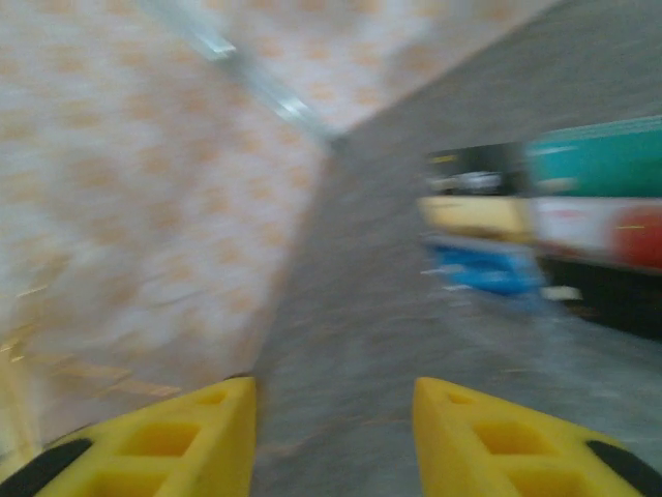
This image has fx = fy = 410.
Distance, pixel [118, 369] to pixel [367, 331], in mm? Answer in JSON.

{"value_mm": 425}

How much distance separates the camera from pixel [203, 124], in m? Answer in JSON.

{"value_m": 0.752}

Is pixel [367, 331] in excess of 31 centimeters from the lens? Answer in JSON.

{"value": true}

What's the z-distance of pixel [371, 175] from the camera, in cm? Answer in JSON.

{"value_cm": 64.2}

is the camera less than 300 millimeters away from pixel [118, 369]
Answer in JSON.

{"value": false}

